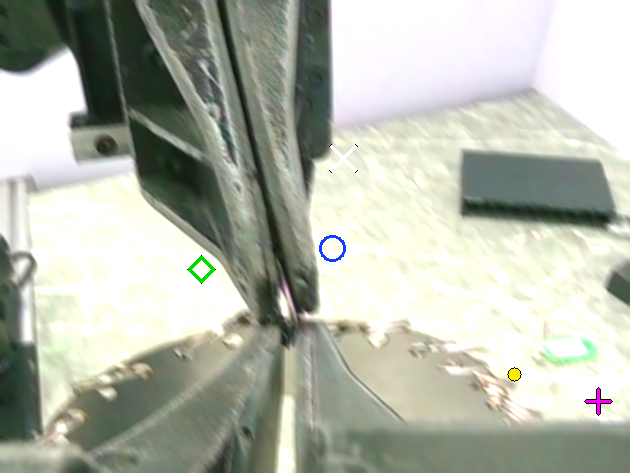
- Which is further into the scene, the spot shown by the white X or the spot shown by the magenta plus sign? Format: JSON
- {"value": "spot shown by the white X"}
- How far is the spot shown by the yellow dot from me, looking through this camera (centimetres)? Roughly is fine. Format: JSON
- {"value_cm": 56}
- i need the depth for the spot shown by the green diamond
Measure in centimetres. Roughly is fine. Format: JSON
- {"value_cm": 67}
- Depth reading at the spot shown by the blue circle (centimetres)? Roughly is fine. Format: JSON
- {"value_cm": 69}
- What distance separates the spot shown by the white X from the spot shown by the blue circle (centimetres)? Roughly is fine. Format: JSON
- {"value_cm": 17}
